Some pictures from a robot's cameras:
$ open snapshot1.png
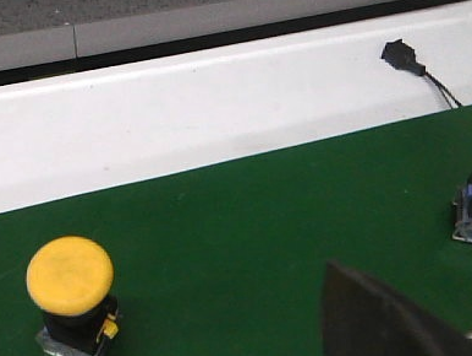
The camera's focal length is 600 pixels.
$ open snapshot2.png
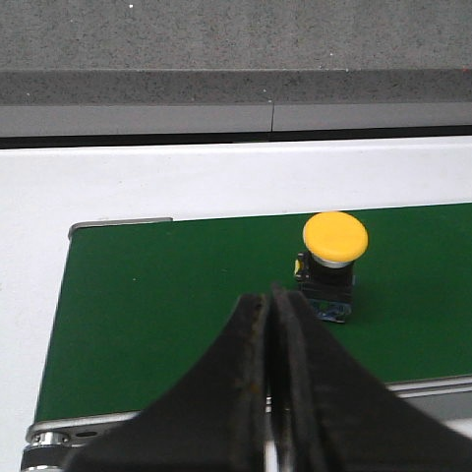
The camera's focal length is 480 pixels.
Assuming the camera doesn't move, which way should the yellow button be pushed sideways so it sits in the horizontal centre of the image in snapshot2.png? Left.
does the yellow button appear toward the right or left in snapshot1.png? Left.
